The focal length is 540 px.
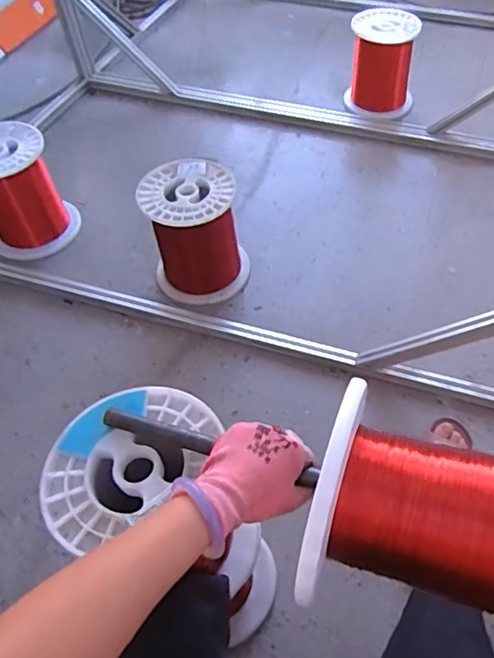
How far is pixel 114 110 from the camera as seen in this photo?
1673mm

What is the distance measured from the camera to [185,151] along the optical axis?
1.550m

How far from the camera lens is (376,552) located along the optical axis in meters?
0.428

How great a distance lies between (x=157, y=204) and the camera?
1.079 metres

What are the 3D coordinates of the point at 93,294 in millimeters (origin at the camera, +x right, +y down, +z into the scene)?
(-333, -79, 1259)

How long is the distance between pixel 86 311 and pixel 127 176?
0.467m

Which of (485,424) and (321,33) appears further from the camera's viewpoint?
(321,33)

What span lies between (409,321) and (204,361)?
440 mm

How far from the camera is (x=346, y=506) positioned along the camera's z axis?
16.80 inches

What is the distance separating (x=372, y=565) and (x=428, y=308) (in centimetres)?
81.1

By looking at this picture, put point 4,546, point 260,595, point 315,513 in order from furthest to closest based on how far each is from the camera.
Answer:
point 4,546 > point 260,595 > point 315,513

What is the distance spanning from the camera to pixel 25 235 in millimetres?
1306

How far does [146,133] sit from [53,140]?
259 mm

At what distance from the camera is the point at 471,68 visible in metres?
1.906

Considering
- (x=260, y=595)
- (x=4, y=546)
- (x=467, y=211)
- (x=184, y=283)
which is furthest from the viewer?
(x=467, y=211)

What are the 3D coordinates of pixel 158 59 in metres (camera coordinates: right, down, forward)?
(-0.275, -0.874, 1.803)

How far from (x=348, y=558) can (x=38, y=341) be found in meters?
0.920

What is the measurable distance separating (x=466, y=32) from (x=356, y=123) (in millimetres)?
880

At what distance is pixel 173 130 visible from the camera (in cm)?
160.2

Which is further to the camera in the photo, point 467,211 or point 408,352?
point 467,211

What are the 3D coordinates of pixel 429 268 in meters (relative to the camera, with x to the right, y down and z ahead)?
(0.441, -0.146, 1.264)

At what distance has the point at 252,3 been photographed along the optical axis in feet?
6.834

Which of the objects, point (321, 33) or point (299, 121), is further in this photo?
point (321, 33)
